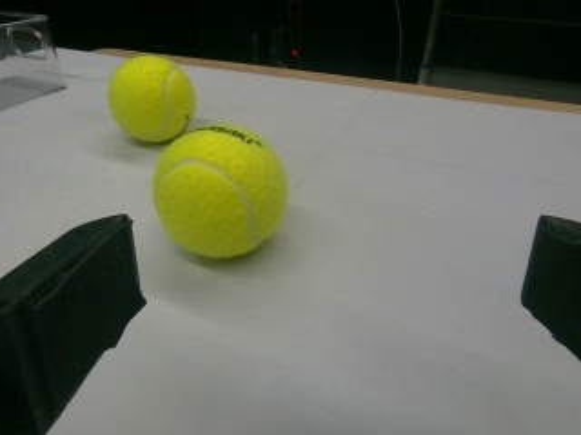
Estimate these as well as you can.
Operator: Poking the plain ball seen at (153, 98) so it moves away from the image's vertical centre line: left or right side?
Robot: right
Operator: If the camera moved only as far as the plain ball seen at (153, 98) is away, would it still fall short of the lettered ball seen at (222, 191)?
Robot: no
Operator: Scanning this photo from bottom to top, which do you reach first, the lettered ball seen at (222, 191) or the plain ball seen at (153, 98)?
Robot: the lettered ball
